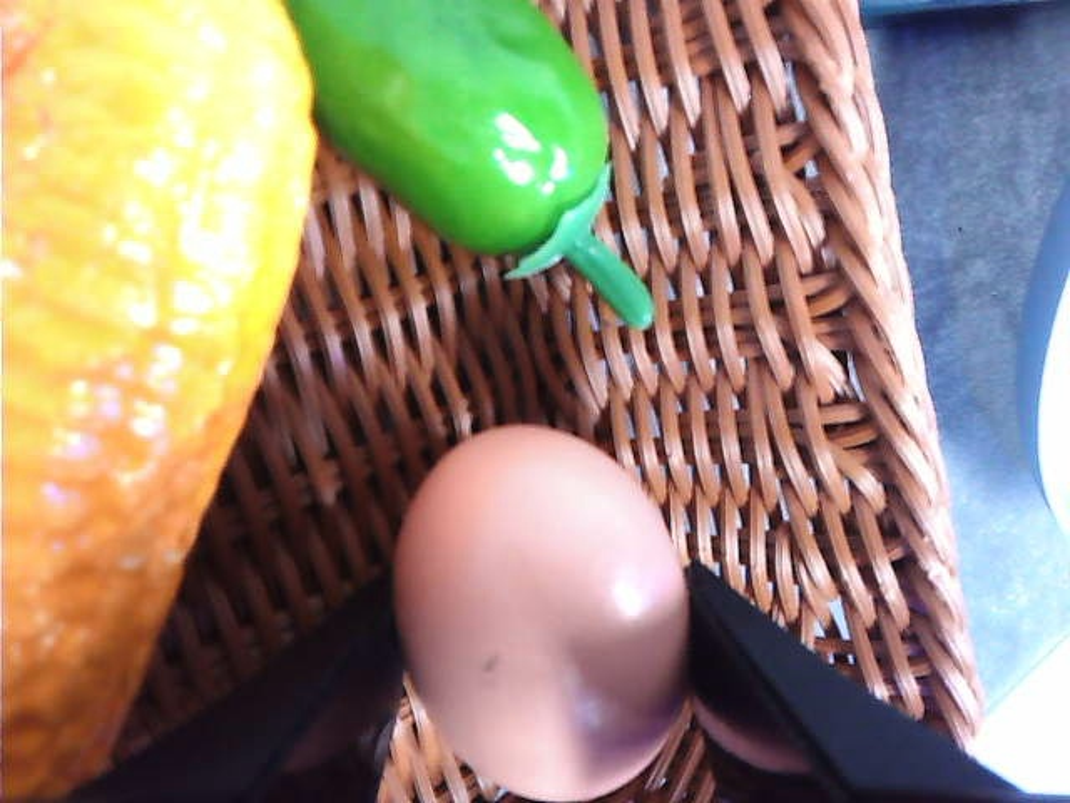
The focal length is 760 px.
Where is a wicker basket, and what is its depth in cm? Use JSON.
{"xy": [768, 370], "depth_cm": 12.2}
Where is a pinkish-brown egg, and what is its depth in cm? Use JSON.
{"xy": [545, 611], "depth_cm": 8.8}
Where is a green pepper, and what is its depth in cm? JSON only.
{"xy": [458, 107], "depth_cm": 9.4}
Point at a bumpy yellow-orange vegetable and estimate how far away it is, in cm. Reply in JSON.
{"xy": [136, 335], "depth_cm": 7.4}
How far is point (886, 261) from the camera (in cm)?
11.2
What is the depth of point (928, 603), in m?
0.123
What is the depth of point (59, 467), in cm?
7.1
